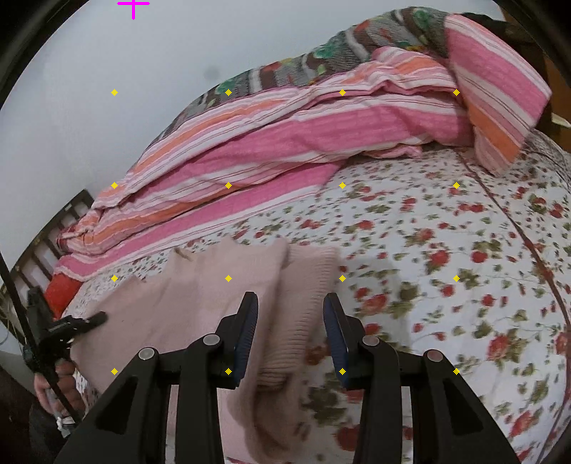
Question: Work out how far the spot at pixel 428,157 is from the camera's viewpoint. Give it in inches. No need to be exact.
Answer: Roughly 13 in.

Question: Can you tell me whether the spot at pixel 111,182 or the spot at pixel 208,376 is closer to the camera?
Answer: The spot at pixel 208,376.

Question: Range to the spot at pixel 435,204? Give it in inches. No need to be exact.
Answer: Roughly 9 in.

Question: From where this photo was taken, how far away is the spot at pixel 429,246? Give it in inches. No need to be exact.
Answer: Roughly 7 in.

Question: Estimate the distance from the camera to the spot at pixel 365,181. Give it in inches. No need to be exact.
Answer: Roughly 13 in.

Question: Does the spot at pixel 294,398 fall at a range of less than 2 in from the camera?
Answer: No.

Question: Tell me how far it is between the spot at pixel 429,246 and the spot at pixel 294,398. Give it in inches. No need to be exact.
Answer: Roughly 7 in.

